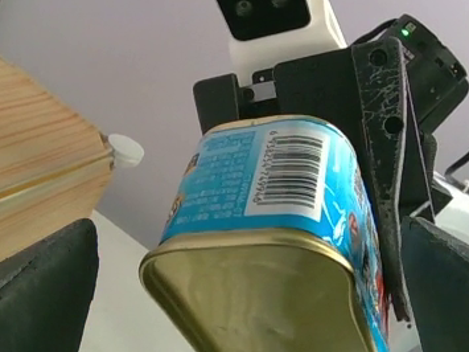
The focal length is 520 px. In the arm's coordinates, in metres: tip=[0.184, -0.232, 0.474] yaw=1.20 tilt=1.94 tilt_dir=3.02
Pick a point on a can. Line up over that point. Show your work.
Can: pixel (264, 271)
Where the gripper would land: (247, 231)
Gap right in the image ≈ 0.001 m
Gap up in the image ≈ -0.027 m
Image right, in the arm's axes = (cos(yaw), sin(yaw)) = (cos(1.20), sin(1.20)) = (0.362, 0.932)
Image up, in the arm's axes = (-sin(yaw), cos(yaw)) = (-0.932, 0.362)
Move = gap right × image right + gap up × image up = 0.001 × (0.362, 0.932) + (-0.027) × (-0.932, 0.362) = (0.026, -0.009) m
New position = tip + move = (0.184, -0.232) + (0.026, -0.009) = (0.210, -0.241) m
Length of the move = √(0.026² + (-0.009)²) = 0.028 m
Lined up before the move (within 0.02 m)? 0.028 ≥ 0.02, so no
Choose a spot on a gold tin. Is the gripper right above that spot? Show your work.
Gold tin: pixel (264, 299)
Where the gripper would land: (247, 231)
Gap right in the image ≈ 0.007 m
Gap up in the image ≈ -0.023 m
Image right, in the arm's axes = (cos(yaw), sin(yaw)) = (cos(1.20), sin(1.20)) = (0.362, 0.932)
Image up, in the arm's axes = (-sin(yaw), cos(yaw)) = (-0.932, 0.362)
Move = gap right × image right + gap up × image up = 0.007 × (0.362, 0.932) + (-0.023) × (-0.932, 0.362) = (0.024, -0.002) m
New position = tip + move = (0.184, -0.232) + (0.024, -0.002) = (0.208, -0.234) m
Length of the move = √(0.024² + (-0.002)²) = 0.024 m
Lined up (within 0.02 m)? 0.024 ≥ 0.02, so no
